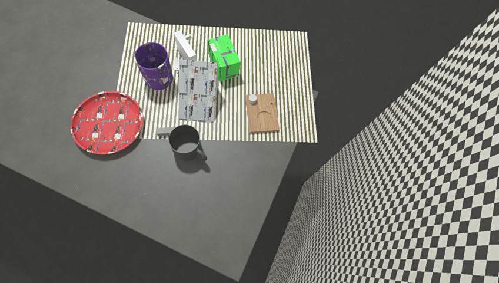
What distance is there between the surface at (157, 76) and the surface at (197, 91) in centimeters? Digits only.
11.7

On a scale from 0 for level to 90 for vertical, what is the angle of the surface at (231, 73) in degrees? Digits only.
90

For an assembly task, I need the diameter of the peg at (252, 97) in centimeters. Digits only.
2.3

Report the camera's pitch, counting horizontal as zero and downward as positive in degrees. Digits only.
68

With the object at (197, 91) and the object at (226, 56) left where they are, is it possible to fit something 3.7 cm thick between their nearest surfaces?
nope

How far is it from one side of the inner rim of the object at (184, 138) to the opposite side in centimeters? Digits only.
7.7

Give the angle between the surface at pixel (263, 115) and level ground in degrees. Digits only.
2

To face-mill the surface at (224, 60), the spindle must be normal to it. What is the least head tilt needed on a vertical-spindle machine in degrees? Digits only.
0

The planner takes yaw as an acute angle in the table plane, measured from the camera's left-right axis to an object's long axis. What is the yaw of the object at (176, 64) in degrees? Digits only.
60

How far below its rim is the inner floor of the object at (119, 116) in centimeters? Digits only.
2.0

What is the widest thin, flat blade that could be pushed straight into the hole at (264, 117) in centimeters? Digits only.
4.4

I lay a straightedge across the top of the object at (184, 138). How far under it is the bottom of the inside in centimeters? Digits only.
6.0

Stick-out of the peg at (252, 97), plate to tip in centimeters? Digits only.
1.5

